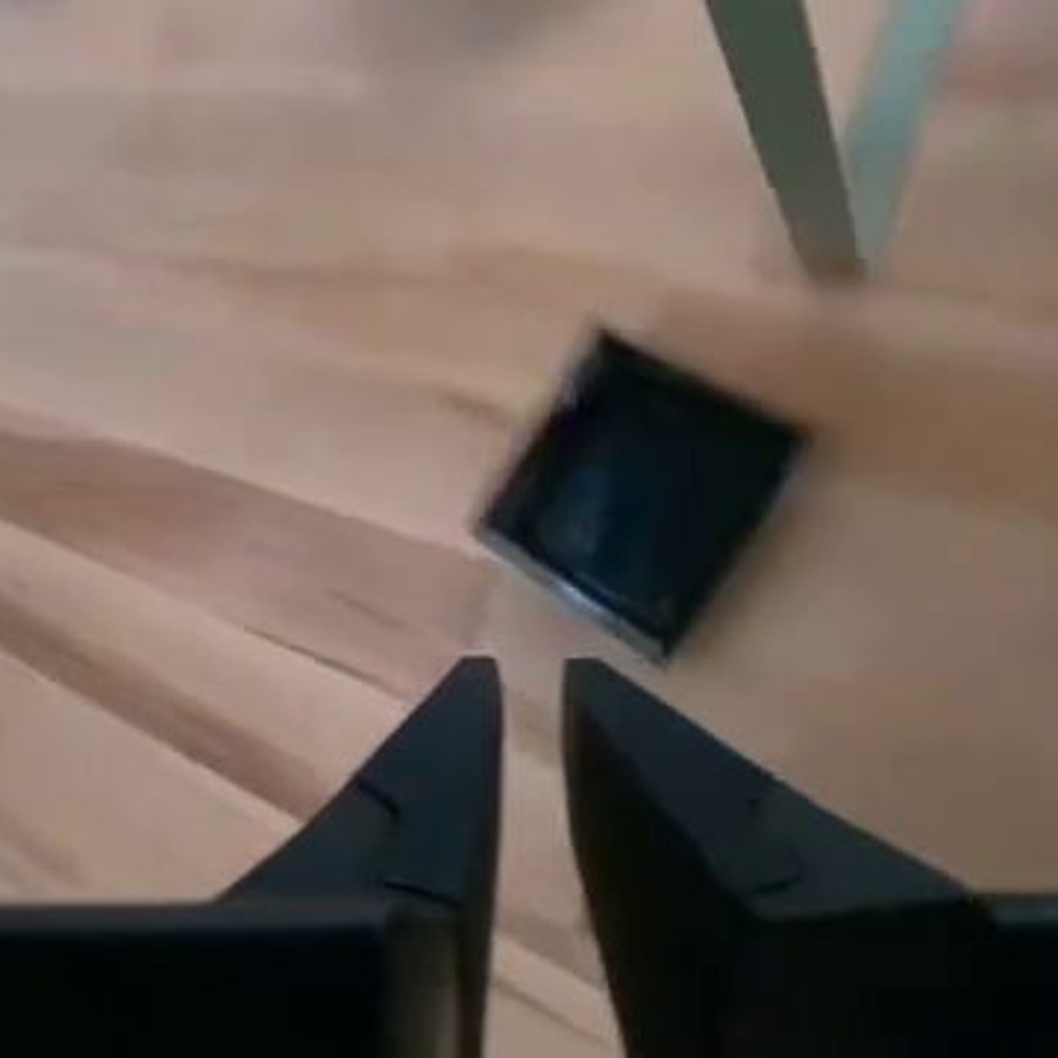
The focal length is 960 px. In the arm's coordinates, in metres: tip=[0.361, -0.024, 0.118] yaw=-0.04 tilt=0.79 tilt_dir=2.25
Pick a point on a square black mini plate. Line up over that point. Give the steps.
Square black mini plate: at (624, 515)
Where the gripper would land: (813, 711)
Error right in the image: about -0.039 m
Error up in the image: about 0.047 m
Image right, in the arm's axes = (cos(yaw), sin(yaw)) = (cos(-0.04), sin(-0.04)) = (0.999, -0.040)
Image up, in the arm's axes = (-sin(yaw), cos(yaw)) = (0.040, 0.999)
Move = error right * image right + error up * image up = -0.039 * (0.999, -0.040) + 0.047 * (0.040, 0.999) = (-0.037, 0.049) m
New position = tip + move = (0.361, -0.024) + (-0.037, 0.049) = (0.324, 0.025) m
Length of the move = sqrt((-0.037)^2 + 0.049^2) = 0.061 m
Lined up before the move (within 0.02 m)? 0.061 >= 0.02, so no
